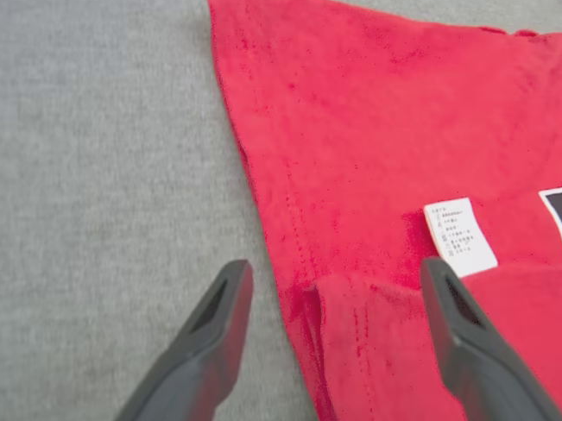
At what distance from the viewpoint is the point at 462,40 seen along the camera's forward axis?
0.226 meters

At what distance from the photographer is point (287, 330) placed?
0.145 meters

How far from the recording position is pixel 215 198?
164mm

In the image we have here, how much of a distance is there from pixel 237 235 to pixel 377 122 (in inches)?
3.34

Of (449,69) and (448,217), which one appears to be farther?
(449,69)

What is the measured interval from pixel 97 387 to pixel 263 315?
5.4 cm

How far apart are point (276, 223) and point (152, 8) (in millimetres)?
119

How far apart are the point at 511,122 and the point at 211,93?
14.9 cm

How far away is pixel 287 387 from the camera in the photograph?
0.139 m

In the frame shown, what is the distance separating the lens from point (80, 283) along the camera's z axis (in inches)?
5.62

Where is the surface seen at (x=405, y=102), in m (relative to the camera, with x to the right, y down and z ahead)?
(0.060, -0.053, 0.202)

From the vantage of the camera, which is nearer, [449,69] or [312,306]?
[312,306]

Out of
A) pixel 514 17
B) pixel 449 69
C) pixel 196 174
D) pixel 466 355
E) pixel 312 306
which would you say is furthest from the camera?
pixel 514 17

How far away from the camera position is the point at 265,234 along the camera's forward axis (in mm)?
158

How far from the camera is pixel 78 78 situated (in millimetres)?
179

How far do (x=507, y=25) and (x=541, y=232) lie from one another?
0.153 metres

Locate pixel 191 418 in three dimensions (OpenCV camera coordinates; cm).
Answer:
(-1.5, 3.5, 7.1)

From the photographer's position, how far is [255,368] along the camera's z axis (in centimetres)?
14.0

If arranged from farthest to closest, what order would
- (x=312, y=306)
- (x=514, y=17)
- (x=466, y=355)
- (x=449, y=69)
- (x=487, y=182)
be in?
(x=514, y=17) → (x=449, y=69) → (x=487, y=182) → (x=312, y=306) → (x=466, y=355)

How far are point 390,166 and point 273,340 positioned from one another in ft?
0.296

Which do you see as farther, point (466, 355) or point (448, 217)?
point (448, 217)

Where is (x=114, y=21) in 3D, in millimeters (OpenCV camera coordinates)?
(-70, -81, 197)

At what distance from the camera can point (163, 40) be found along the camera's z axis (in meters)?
0.197
